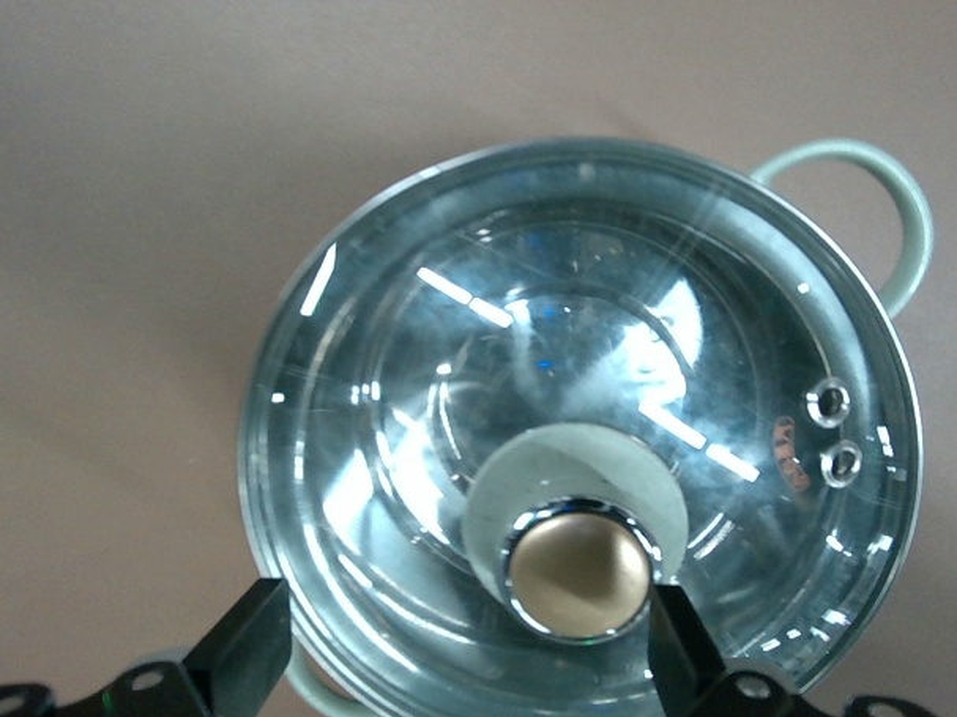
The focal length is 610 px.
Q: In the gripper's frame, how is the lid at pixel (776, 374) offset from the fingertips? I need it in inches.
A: 4.4 inches to the right / 2.4 inches up / 2.9 inches forward
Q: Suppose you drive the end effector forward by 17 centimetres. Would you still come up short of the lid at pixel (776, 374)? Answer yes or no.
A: no
